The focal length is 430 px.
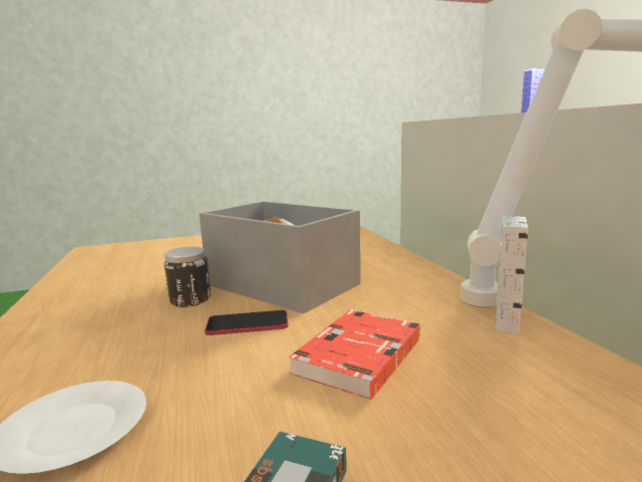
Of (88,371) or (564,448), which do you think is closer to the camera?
(564,448)

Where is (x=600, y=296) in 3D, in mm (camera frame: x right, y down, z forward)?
(592, 118, 900)

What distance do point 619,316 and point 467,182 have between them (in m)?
0.567

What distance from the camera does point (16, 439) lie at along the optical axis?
48.3cm

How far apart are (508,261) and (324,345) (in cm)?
32.4

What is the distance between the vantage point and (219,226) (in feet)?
3.022

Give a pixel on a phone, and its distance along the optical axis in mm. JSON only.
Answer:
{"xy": [246, 322], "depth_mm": 766}

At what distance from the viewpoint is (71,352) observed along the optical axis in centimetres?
69.6

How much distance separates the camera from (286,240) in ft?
2.634

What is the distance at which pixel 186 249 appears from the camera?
891 millimetres

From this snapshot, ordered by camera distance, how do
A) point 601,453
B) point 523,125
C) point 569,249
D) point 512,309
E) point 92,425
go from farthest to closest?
1. point 569,249
2. point 523,125
3. point 512,309
4. point 92,425
5. point 601,453

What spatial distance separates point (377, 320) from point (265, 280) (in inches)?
10.39

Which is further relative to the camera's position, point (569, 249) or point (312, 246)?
point (569, 249)

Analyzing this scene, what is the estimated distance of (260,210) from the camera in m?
1.093

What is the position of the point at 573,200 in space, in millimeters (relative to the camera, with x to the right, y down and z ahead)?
(558, -90, 940)

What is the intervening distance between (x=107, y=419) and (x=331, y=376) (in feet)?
0.926

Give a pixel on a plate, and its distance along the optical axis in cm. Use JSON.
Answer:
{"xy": [68, 426], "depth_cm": 50.9}

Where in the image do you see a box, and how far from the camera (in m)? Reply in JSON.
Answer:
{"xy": [511, 274], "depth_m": 0.687}

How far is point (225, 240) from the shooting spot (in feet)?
3.014

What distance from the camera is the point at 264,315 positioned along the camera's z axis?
793 millimetres

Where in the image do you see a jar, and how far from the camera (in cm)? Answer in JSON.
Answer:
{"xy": [187, 276], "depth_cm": 84.8}
